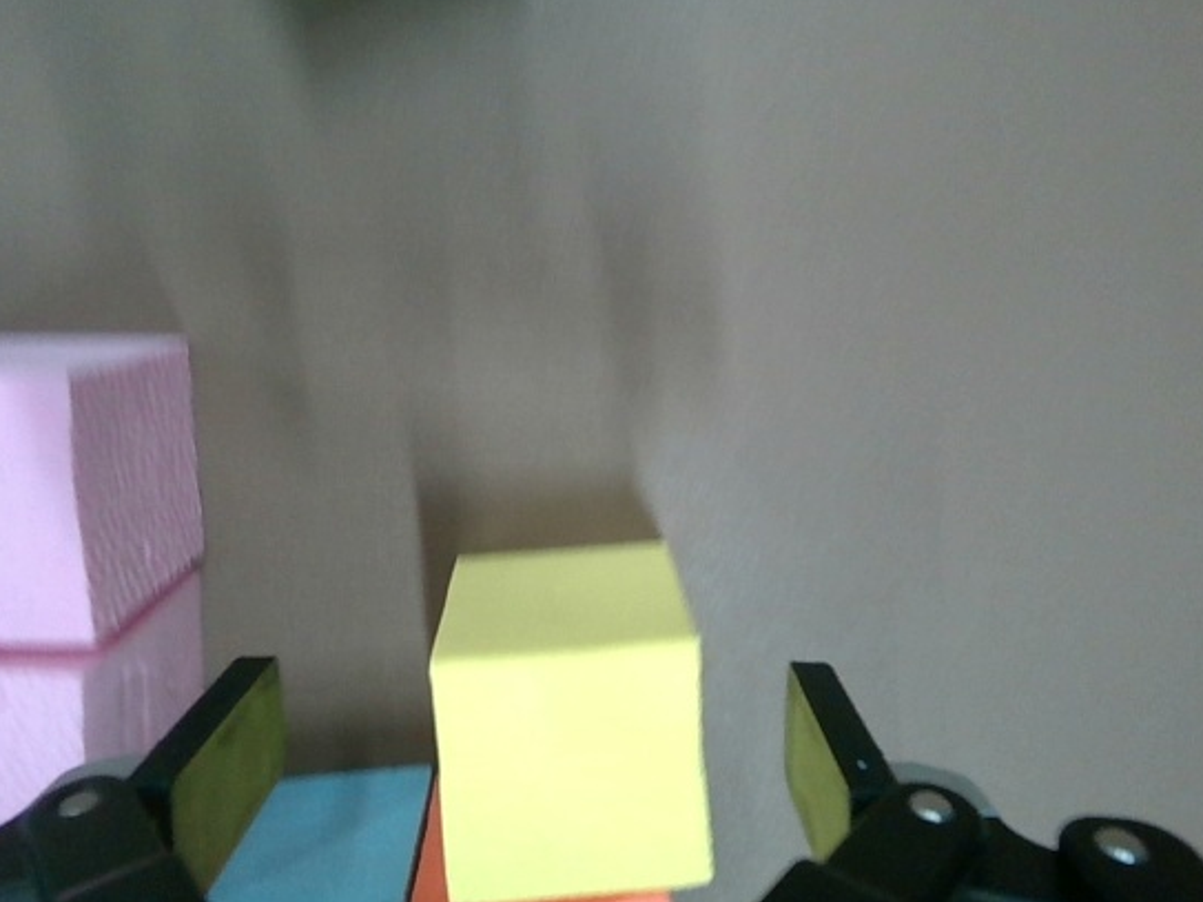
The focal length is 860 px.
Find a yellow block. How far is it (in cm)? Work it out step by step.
Pixel: (570, 716)
Edges: (435, 723), (701, 723)
Span in pixels = 701 - 435 = 266 px
True span ≈ 5.1 cm
Distance from the camera = focal length × true span / span in pixels = 860 × 5.1 / 266 = 16.5 cm
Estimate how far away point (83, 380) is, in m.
0.178
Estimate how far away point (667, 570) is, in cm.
21.5
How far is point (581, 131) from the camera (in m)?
0.225
